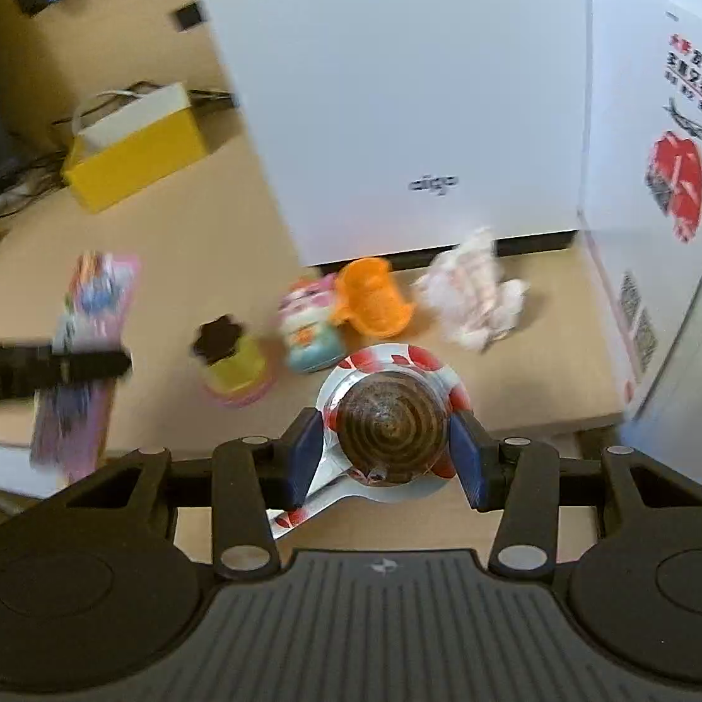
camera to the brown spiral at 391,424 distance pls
13.3 centimeters
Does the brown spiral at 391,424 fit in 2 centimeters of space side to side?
no
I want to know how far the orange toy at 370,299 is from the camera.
30.3 centimeters
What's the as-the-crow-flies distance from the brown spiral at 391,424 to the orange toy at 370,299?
17.6 centimeters
